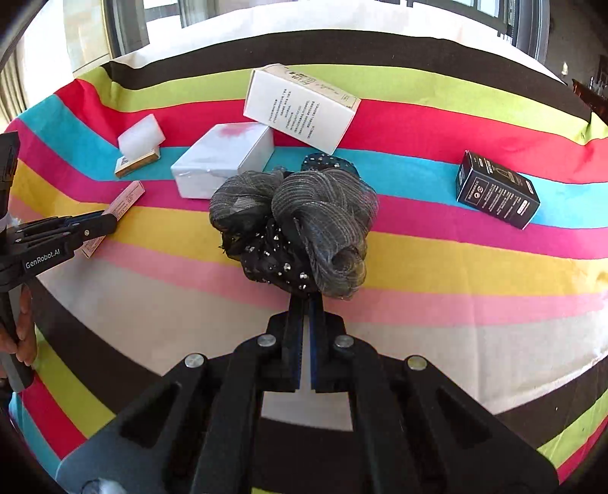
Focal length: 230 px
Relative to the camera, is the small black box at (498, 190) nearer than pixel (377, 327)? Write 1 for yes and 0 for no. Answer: 0
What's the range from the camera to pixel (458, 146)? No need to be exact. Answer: 21 centimeters.
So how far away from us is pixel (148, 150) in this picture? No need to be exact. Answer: 23 centimeters.
